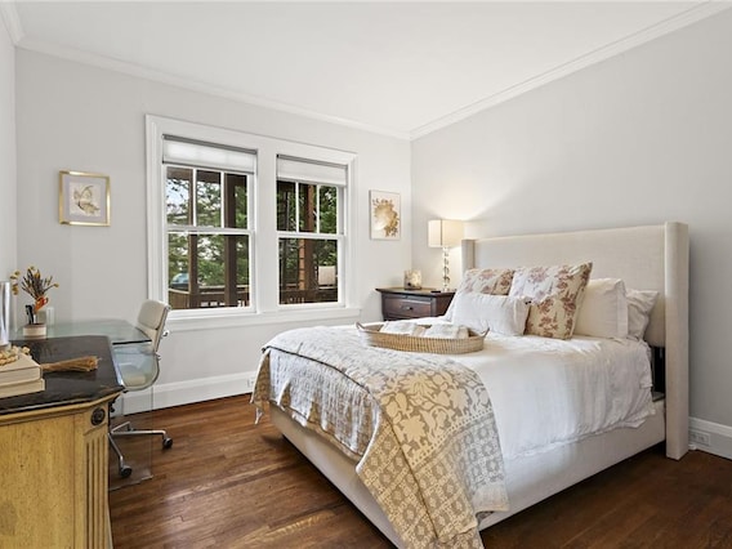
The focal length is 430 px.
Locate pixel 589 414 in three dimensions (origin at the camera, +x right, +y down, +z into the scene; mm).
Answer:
(1072, 670, 2042)

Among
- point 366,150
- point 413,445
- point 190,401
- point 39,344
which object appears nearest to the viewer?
point 413,445

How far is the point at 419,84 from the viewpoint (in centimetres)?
358

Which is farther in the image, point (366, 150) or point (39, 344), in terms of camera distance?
point (366, 150)

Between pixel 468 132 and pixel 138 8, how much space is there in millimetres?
2851

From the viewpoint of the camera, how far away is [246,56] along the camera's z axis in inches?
122

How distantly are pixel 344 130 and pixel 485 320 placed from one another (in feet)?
8.64

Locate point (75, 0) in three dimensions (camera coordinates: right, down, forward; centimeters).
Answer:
(-169, -159, 250)

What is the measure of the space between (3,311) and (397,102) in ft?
11.3

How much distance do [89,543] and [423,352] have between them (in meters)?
1.44

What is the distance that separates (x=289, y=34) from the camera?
282 cm

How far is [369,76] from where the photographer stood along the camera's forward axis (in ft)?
11.3

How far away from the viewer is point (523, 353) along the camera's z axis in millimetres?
2027

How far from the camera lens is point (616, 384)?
2.20 meters

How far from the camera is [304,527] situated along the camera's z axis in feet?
6.16

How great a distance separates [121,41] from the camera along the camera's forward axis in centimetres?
294

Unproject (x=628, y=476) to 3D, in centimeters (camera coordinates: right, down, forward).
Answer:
(141, 109, 229)

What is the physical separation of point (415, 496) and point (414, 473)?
9 centimetres

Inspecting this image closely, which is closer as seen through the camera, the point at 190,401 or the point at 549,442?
the point at 549,442

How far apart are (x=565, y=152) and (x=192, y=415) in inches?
139

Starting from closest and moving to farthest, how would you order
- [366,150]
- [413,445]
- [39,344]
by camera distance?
[413,445], [39,344], [366,150]

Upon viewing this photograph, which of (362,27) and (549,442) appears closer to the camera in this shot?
(549,442)

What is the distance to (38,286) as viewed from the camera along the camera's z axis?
2.64 metres
